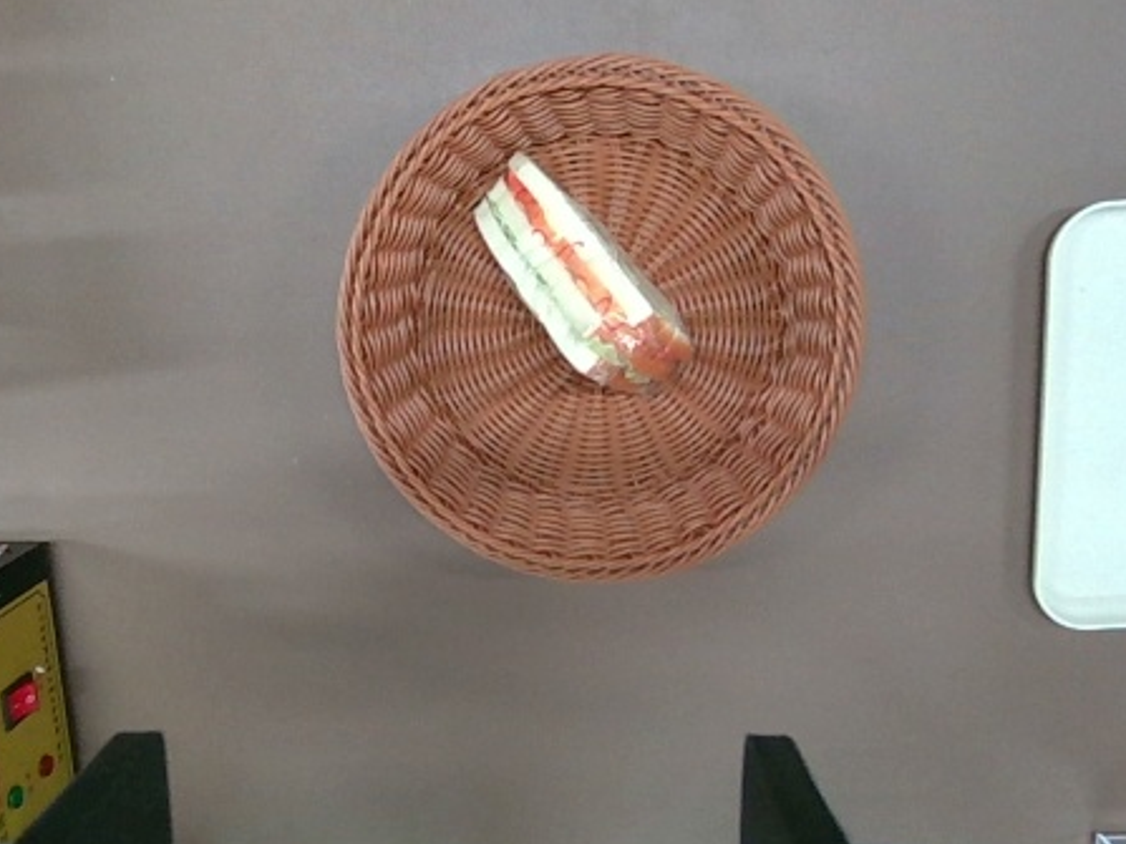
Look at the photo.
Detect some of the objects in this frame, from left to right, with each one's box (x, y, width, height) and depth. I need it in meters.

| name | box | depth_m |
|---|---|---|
| brown wicker basket | [340, 55, 524, 524] | 0.602 |
| plastic-wrapped bread | [474, 154, 219, 239] | 0.475 |

